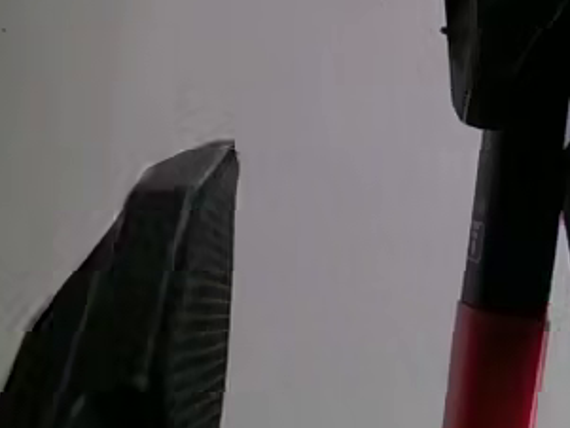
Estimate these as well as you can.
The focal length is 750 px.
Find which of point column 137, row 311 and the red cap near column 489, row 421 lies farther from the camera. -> The red cap near column 489, row 421.
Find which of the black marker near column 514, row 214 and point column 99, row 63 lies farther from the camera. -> Point column 99, row 63.
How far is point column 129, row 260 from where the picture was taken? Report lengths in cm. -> Approx. 7.0 centimetres.
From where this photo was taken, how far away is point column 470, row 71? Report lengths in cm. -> Approx. 8.7 centimetres.
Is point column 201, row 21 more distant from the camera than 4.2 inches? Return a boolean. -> True
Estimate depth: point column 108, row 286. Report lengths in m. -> Approx. 0.068 metres.
